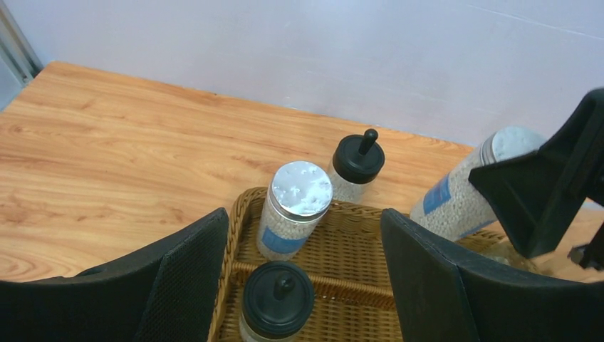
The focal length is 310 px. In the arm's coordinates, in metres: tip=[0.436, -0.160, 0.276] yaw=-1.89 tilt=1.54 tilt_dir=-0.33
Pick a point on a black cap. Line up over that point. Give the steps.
Black cap: pixel (278, 291)
Going straight down, the gripper lands at: (279, 284)
Gap right in the image ≈ 0.001 m
Gap up in the image ≈ 0.000 m
Image right, in the arm's axes = (cos(yaw), sin(yaw)) = (cos(-1.89), sin(-1.89)) = (-0.314, -0.949)
Image up, in the arm's axes = (-sin(yaw), cos(yaw)) = (0.949, -0.314)
Move = gap right * image right + gap up * image up = 0.001 * (-0.314, -0.949) + 0.000 * (0.949, -0.314) = (0.000, -0.001) m
New position = tip + move = (0.436, -0.160) + (0.000, -0.001) = (0.436, -0.161) m
Distance to move = sqrt(0.000^2 + (-0.001)^2) = 0.001 m
Lined up to begin with (within 0.02 m)? 0.001 < 0.02, so yes
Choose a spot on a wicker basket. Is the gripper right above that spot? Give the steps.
Wicker basket: pixel (340, 259)
Going straight down, the gripper lands at: (279, 284)
Gap right in the image ≈ 0.092 m
Gap up in the image ≈ 0.086 m
Image right, in the arm's axes = (cos(yaw), sin(yaw)) = (cos(-1.89), sin(-1.89)) = (-0.314, -0.949)
Image up, in the arm's axes = (-sin(yaw), cos(yaw)) = (0.949, -0.314)
Move = gap right * image right + gap up * image up = 0.092 * (-0.314, -0.949) + 0.086 * (0.949, -0.314) = (0.053, -0.114) m
New position = tip + move = (0.436, -0.160) + (0.053, -0.114) = (0.489, -0.274) m
Distance to move = sqrt(0.053^2 + (-0.114)^2) = 0.126 m
Lined up (within 0.02 m)? 0.126 >= 0.02, so no
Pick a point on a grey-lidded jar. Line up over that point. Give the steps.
Grey-lidded jar: pixel (298, 192)
Going straight down, the gripper lands at: (279, 284)
Gap right in the image ≈ 0.010 m
Gap up in the image ≈ 0.078 m
Image right, in the arm's axes = (cos(yaw), sin(yaw)) = (cos(-1.89), sin(-1.89)) = (-0.314, -0.949)
Image up, in the arm's axes = (-sin(yaw), cos(yaw)) = (0.949, -0.314)
Move = gap right * image right + gap up * image up = 0.010 * (-0.314, -0.949) + 0.078 * (0.949, -0.314) = (0.071, -0.034) m
New position = tip + move = (0.436, -0.160) + (0.071, -0.034) = (0.507, -0.194) m
Distance to move = sqrt(0.071^2 + (-0.034)^2) = 0.079 m
Lined up to begin with (within 0.02 m)? 0.079 >= 0.02, so no
